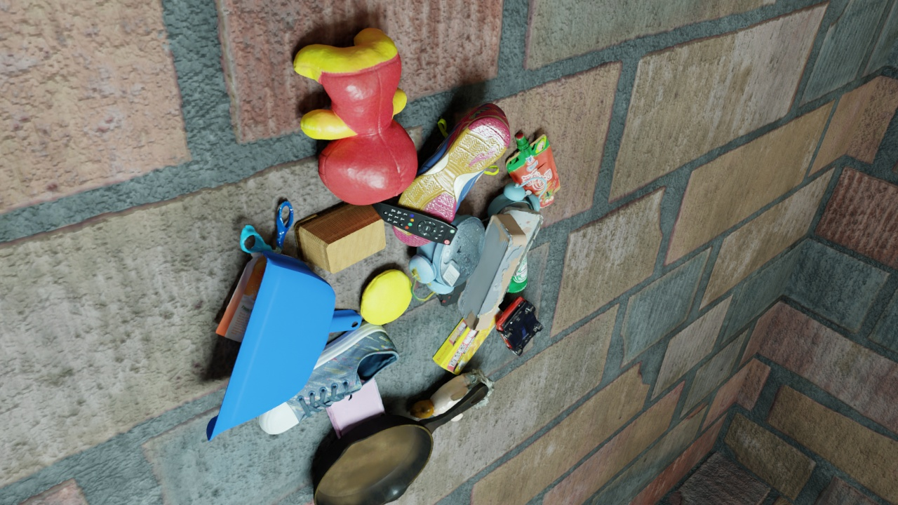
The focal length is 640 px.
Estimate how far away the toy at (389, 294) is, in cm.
99.3
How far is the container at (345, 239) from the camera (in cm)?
85.8
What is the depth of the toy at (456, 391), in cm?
122.8
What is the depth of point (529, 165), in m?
1.073
